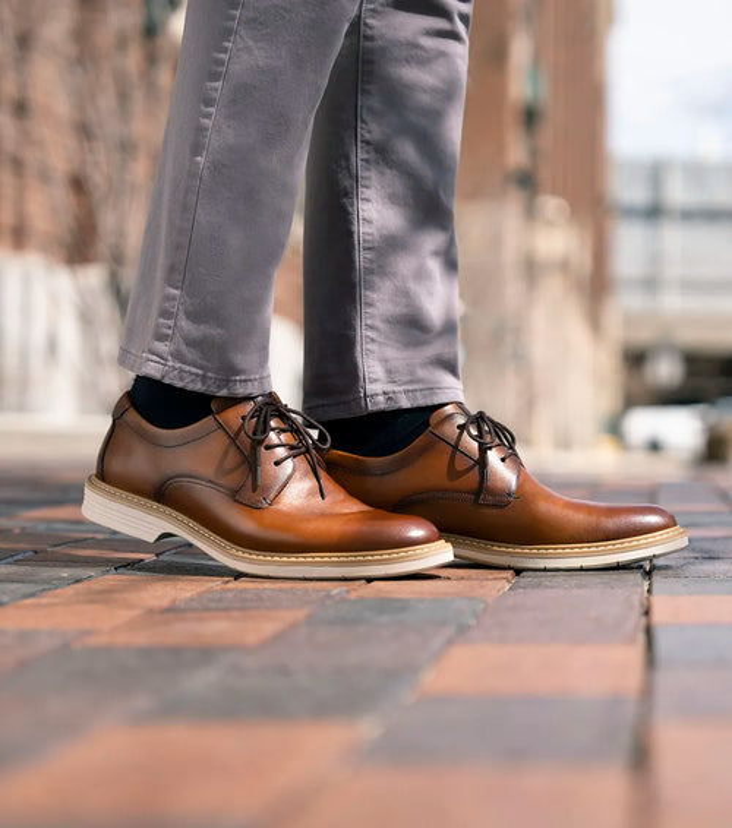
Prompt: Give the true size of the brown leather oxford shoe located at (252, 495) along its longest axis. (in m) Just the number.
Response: 0.30

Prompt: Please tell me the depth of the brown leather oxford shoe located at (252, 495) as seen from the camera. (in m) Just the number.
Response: 1.74

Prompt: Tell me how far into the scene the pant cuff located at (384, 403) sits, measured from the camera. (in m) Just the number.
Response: 1.81

